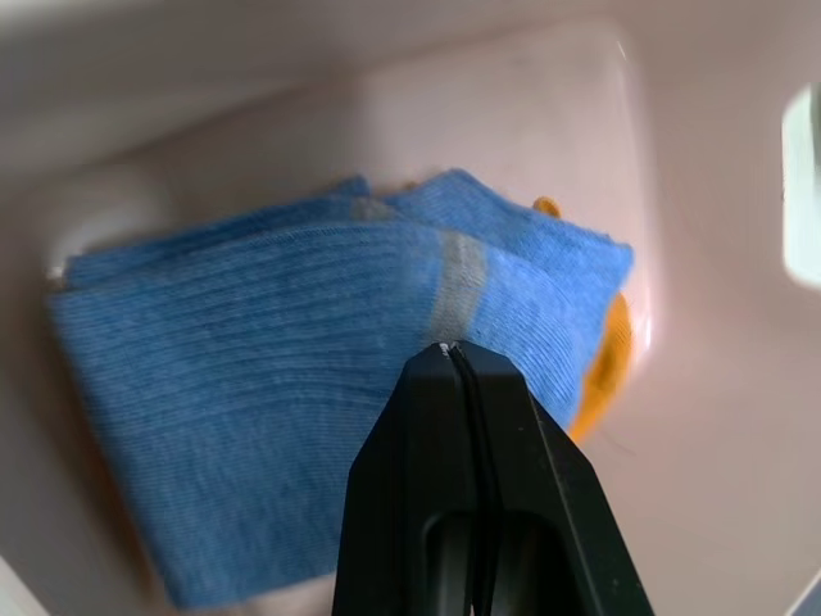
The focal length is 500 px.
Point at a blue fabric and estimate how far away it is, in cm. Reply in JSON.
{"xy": [237, 347], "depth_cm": 9.9}
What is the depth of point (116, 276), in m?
0.097
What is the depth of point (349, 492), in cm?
6.3
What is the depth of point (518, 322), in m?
0.110
